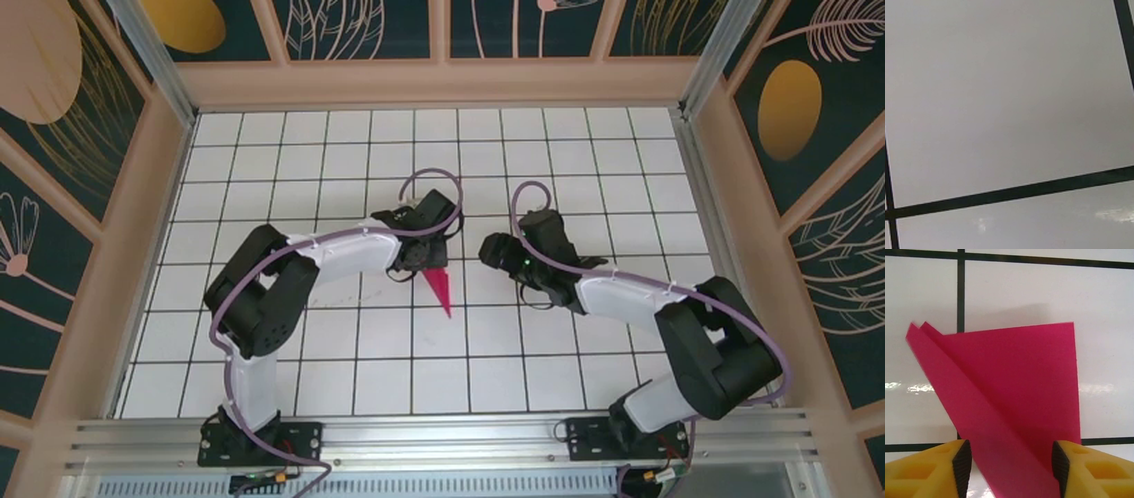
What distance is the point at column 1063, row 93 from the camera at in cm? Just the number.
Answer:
14.0
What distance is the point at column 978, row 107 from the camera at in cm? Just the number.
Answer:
15.4
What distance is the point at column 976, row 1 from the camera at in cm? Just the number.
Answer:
15.8
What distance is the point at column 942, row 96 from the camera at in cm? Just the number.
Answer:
16.2
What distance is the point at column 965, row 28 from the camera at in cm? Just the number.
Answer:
15.9
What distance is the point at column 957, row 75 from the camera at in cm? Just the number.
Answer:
15.9
